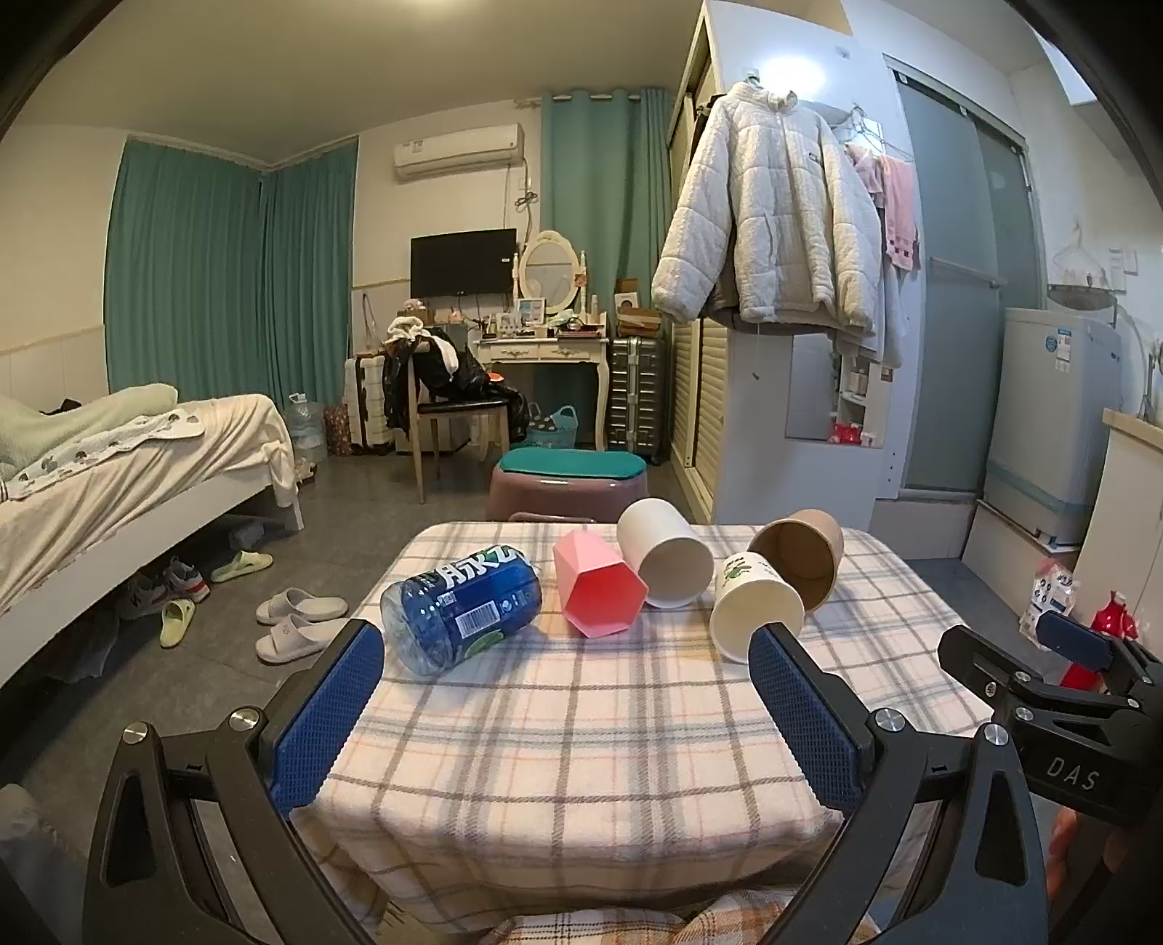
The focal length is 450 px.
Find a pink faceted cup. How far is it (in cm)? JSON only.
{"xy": [597, 591], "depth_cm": 33.8}
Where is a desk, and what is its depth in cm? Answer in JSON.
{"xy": [581, 727], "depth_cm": 26.0}
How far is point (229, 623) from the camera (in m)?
1.06
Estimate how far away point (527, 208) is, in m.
2.48
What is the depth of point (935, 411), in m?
1.22
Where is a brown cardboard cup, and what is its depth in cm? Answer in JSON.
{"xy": [797, 554], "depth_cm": 36.6}
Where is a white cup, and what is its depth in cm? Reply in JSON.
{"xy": [666, 552], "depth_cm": 36.6}
